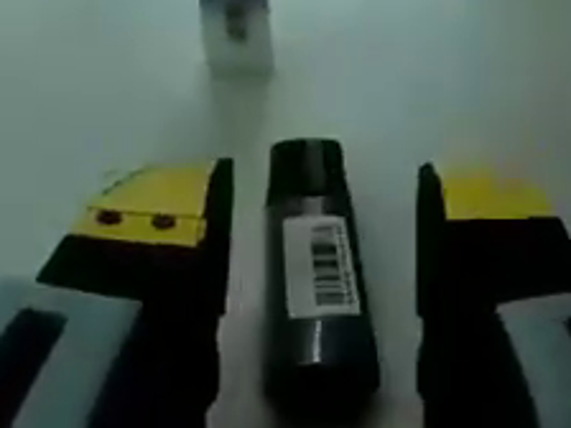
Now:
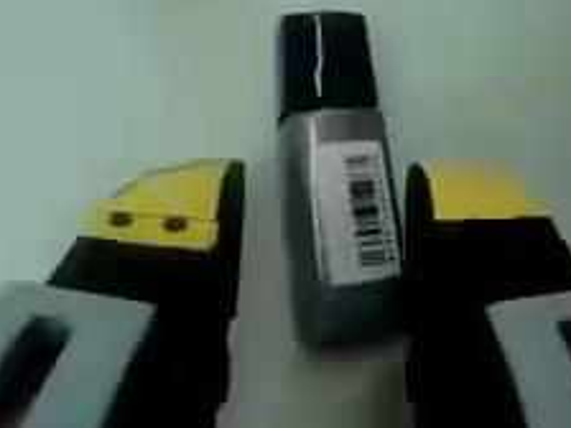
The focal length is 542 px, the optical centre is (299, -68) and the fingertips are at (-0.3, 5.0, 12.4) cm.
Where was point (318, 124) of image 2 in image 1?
[290, 208]
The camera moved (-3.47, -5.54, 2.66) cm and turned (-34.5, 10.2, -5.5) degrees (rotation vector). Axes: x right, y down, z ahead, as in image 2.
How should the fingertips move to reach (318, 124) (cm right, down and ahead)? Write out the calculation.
In image 1: (290, 208)
Lens distortion: too large to triangulate
Estimated depth ≈ 12.2 cm
Right of the camera ≈ 0.5 cm
Down from the camera ≈ 4.5 cm
Offset = (right, down, depth) - fingertips = (0.5, 4.5, 12.2) - (-0.3, 5.0, 12.4) = (0.8, -0.5, -0.2) cm
If I closed now, would that point be between the fingertips? yes
